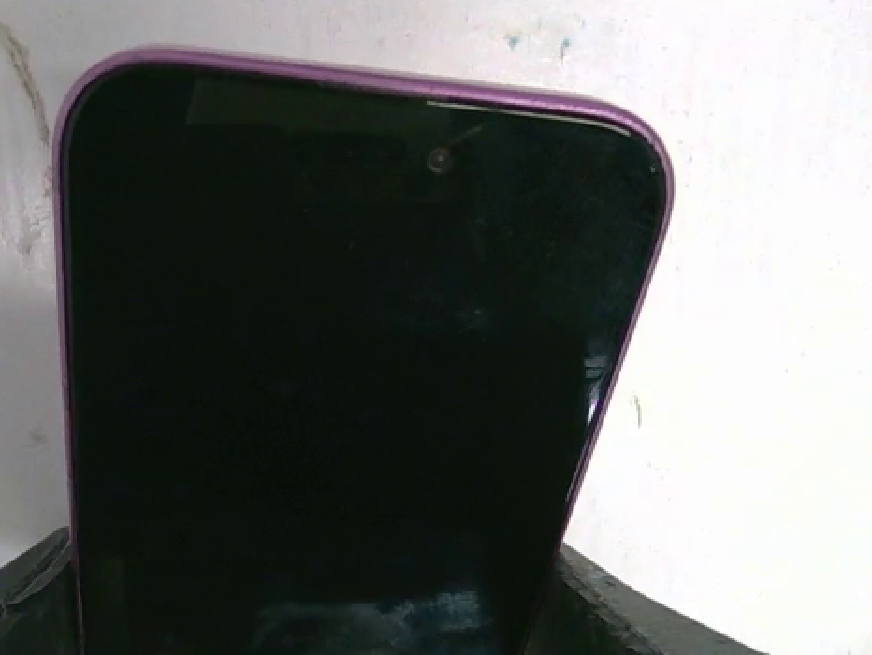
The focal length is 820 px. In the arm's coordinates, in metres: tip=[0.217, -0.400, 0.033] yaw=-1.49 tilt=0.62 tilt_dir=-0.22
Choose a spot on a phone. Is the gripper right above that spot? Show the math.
Phone: pixel (360, 242)
Where the gripper would land: (310, 547)
Offset right in the picture: about -0.003 m
Offset up in the picture: about 0.055 m
Picture right, in the arm's axes = (cos(yaw), sin(yaw)) = (cos(-1.49), sin(-1.49)) = (0.081, -0.997)
Picture up, in the arm's axes = (-sin(yaw), cos(yaw)) = (0.997, 0.081)
Move = offset right * picture right + offset up * picture up = -0.003 * (0.081, -0.997) + 0.055 * (0.997, 0.081) = (0.055, 0.007) m
Target = tip + move = (0.217, -0.400) + (0.055, 0.007) = (0.272, -0.393) m
Length of the move = sqrt(0.055^2 + 0.007^2) = 0.055 m
Lined up (within 0.02 m)? 0.055 >= 0.02, so no
